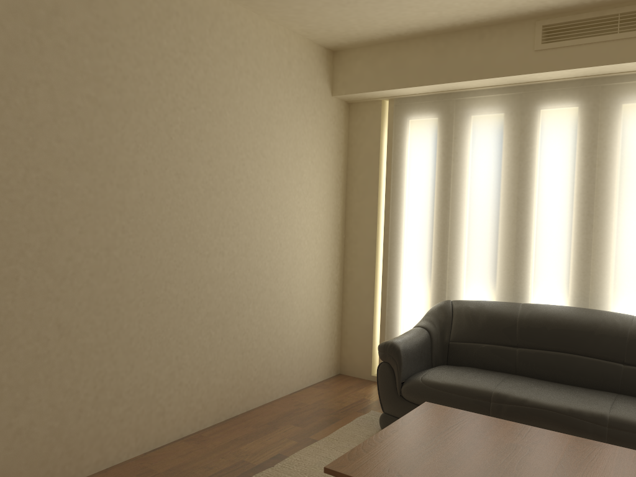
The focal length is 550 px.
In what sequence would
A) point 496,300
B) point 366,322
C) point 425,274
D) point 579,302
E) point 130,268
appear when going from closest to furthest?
point 130,268 < point 579,302 < point 496,300 < point 425,274 < point 366,322

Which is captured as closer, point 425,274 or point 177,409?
point 177,409

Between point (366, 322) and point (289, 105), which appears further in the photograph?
point (366, 322)

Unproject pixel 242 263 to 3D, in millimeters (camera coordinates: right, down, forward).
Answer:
(-562, 183, 4103)

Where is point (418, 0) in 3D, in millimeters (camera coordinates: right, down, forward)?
(681, -1616, 3738)

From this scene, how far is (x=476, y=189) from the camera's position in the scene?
4.53 m

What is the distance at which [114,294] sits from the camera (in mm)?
3205

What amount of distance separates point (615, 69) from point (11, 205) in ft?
12.7

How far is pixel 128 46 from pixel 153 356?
1.87 m

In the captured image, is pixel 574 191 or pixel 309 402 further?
pixel 309 402

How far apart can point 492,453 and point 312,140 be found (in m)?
3.05

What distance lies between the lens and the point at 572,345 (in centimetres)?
375

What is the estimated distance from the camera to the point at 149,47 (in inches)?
131

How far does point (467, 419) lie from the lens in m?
2.87

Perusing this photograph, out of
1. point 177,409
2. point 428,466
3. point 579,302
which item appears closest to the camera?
point 428,466

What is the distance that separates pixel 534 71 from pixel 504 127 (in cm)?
52

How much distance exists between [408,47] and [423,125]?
0.66 m

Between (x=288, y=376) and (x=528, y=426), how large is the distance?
2.28 meters

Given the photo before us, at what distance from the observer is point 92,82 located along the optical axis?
302cm

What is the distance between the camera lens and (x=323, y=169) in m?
4.93

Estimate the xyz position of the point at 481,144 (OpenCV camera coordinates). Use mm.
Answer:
(1334, -770, 4506)

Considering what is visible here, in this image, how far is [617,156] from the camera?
395 cm

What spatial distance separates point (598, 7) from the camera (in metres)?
3.76
